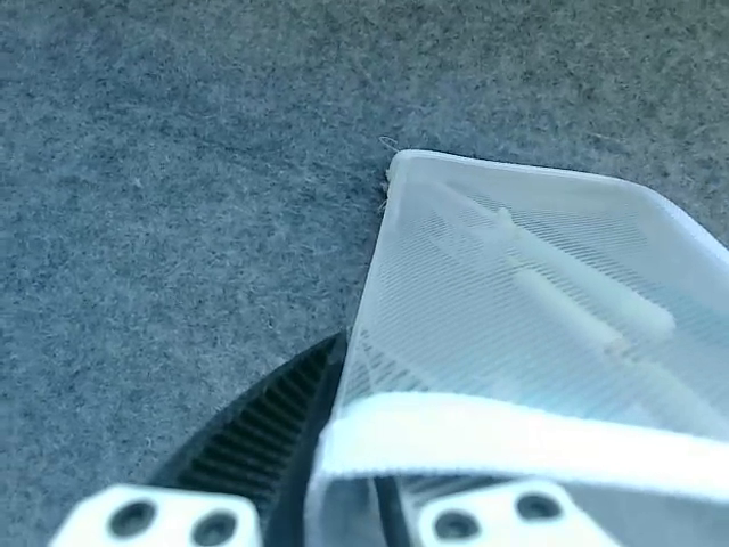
> Which one is closer up, the surface at column 106, row 108 or the surface at column 633, row 365?
The surface at column 633, row 365.
> So how far away from us is the pouch near column 513, row 286 in this picture? No need to be exact. Say it as you would aloud.
Ten inches.
> How far back from the lens is the surface at column 35, row 317? No need to be exact. Say it as you would aloud.
Ten inches.
> distance from camera to the surface at column 352, row 99? No need to be exact. Say it as you would aloud.
Eleven inches.
> Estimate the distance that separates the surface at column 352, row 99 and the surface at column 502, row 319. No need to be exact. Say it as you would aloud.
Five inches.
> Depth reading at the surface at column 502, row 319? No need to be exact. Say it as you would aloud.
Nine inches.
> distance camera the surface at column 668, row 101
No need to be exact. Say it as you would aloud.
Eleven inches.
